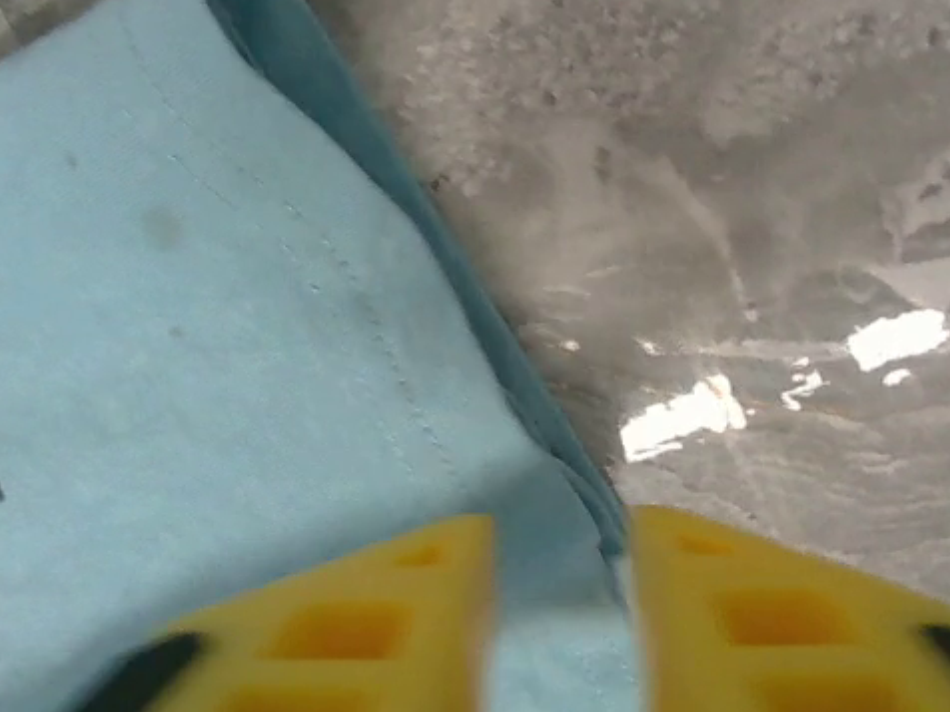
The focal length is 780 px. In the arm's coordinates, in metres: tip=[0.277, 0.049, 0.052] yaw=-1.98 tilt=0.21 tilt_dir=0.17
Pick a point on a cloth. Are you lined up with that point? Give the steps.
Cloth: at (216, 357)
Spot straight below the gripper: (587, 399)
Gap right in the picture ≈ -0.062 m
Gap up in the picture ≈ 0.008 m
Picture right, in the arm's axes = (cos(yaw), sin(yaw)) = (cos(-1.98), sin(-1.98)) = (-0.398, -0.917)
Picture up, in the arm's axes = (-sin(yaw), cos(yaw)) = (0.917, -0.398)
Move = gap right × picture right + gap up × picture up = -0.062 × (-0.398, -0.917) + 0.008 × (0.917, -0.398) = (0.032, 0.054) m
Target = tip + move = (0.277, 0.049) + (0.032, 0.054) = (0.309, 0.103) m
Length of the move = √(0.032² + 0.054²) = 0.063 m
Lined up (within 0.02 m)? 0.063 ≥ 0.02, so no
